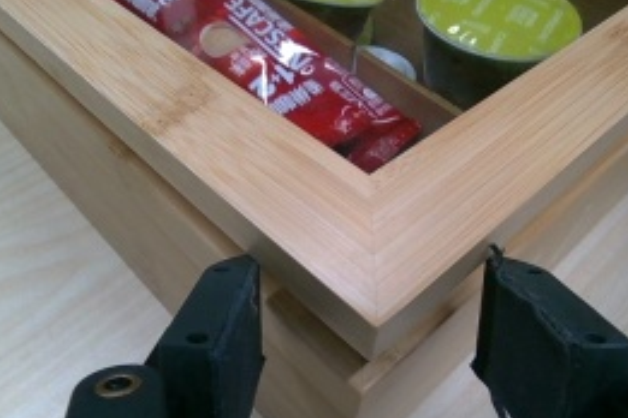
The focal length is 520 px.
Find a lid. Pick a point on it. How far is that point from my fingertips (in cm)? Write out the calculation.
Where the fingertips would meet: pixel (374, 306), depth: about 11.4 cm
Lid: pixel (508, 22), depth: about 16.2 cm
Forward = object depth - fingertip depth = 16.2 - 11.4 = 4.8 cm
Right of the fingertips: about 4.6 cm
Down from the fingertips: about -8.5 cm
Straight-line distance = sqrt(forward^2 + right^2 + down^2) = sqrt(4.8^2 + 4.6^2 + (-8.5)^2) = 10.8 cm
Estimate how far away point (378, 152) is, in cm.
15.2
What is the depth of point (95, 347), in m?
0.178
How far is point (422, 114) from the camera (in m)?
0.153
